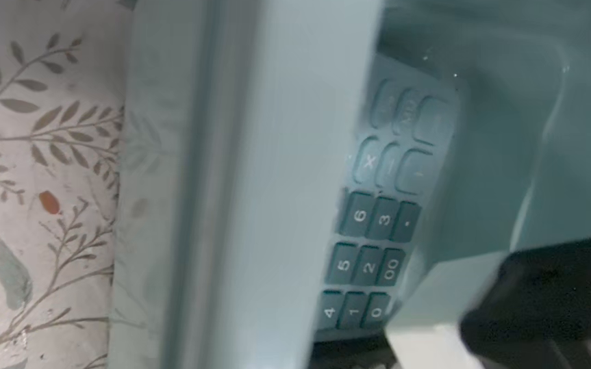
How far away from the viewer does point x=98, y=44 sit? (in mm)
161
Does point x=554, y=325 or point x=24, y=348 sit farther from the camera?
point x=24, y=348
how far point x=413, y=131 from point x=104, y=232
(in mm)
136
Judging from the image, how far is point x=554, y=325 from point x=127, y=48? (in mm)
147
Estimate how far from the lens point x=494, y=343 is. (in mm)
105
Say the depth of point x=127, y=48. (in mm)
168
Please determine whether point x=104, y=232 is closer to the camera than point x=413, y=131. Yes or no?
Yes
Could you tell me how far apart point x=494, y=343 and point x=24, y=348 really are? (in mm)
165
